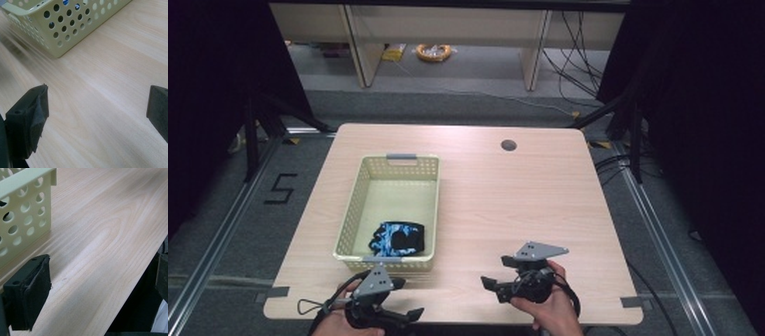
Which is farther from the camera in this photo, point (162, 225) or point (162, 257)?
point (162, 225)

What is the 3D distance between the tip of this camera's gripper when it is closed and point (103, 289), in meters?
0.045

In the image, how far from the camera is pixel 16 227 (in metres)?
0.126

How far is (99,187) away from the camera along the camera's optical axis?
229 millimetres

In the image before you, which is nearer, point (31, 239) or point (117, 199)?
point (31, 239)

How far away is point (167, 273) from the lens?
0.083 metres

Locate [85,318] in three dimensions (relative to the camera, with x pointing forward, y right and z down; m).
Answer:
(0.131, 0.001, 0.058)

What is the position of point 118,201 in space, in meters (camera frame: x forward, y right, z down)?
(0.218, 0.051, -0.074)

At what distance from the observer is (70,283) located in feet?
0.479

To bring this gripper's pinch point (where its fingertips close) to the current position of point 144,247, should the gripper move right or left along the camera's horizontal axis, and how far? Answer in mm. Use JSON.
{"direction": "right", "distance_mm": 58}

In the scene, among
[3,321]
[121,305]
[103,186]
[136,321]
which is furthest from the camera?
[103,186]

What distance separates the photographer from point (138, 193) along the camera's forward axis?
23.5cm

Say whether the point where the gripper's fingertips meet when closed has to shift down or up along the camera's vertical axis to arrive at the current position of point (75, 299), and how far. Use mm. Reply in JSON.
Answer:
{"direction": "down", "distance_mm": 36}

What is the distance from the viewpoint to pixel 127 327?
0.673 ft

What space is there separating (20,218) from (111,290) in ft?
0.338

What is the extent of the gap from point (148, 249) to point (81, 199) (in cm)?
11.1

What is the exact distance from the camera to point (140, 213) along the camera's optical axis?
21.2 centimetres

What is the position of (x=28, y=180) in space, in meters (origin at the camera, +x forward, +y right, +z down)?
(0.089, -0.032, -0.041)

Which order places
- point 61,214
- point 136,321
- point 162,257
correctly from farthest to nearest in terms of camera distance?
1. point 136,321
2. point 61,214
3. point 162,257

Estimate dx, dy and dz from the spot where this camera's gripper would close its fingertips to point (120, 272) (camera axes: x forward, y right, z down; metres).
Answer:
(0.046, 0.024, 0.014)

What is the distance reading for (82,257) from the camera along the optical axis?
162mm

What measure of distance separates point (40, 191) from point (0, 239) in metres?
0.049

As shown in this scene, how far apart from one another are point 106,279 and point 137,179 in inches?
7.71

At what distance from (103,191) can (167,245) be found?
1.022 meters

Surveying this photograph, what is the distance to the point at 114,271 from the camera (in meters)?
0.159

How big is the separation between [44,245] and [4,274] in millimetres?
47

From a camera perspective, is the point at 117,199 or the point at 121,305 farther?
the point at 117,199
